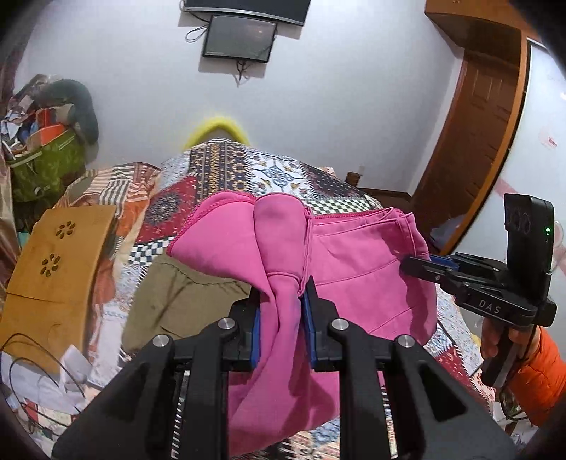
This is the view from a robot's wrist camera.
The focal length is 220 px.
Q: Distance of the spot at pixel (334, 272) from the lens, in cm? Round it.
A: 15
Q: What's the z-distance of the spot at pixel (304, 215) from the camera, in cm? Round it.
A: 13
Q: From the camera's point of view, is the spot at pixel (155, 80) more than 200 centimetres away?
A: no
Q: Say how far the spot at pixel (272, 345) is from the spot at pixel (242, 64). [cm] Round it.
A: 144
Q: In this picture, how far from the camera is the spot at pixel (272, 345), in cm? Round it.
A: 9
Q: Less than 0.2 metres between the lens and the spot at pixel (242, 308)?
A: yes
